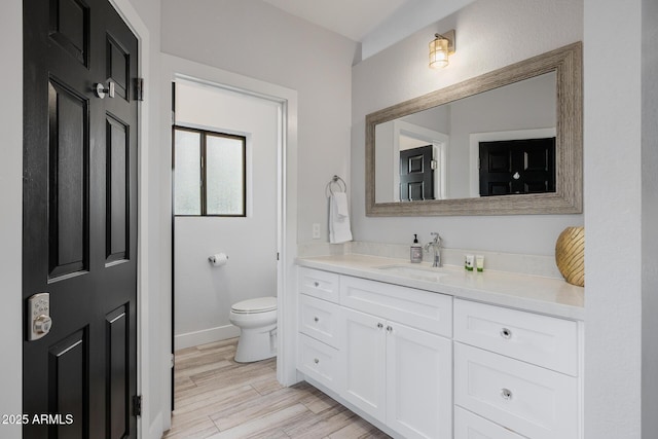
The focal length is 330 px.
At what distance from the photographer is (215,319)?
10.5ft

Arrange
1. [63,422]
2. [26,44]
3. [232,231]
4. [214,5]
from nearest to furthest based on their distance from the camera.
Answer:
1. [26,44]
2. [63,422]
3. [214,5]
4. [232,231]

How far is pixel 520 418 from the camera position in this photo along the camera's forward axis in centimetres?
121

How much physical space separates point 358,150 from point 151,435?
2226 millimetres

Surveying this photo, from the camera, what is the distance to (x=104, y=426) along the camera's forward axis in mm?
1280

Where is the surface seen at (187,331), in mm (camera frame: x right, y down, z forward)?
(-1295, 1026, 3041)

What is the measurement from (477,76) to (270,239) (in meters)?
2.44

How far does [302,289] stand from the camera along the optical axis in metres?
2.33

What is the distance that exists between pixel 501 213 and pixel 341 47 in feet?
5.92

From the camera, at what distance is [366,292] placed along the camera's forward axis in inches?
72.1

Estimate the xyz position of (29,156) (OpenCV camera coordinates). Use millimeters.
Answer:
(-758, -159, 839)

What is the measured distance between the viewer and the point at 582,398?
1056 millimetres

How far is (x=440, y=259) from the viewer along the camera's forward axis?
81.2 inches

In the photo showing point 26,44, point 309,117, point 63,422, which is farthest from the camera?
point 309,117

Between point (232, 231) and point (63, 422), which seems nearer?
point (63, 422)

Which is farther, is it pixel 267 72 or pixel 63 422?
pixel 267 72

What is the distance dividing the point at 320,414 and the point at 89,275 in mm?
1518

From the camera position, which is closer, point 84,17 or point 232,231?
point 84,17

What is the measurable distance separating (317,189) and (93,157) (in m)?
1.53

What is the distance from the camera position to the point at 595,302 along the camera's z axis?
38.9 inches

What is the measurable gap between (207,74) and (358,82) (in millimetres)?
1201

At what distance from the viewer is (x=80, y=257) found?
1.11m

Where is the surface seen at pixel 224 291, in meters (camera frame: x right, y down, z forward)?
(-1.02, 0.70, 3.24)
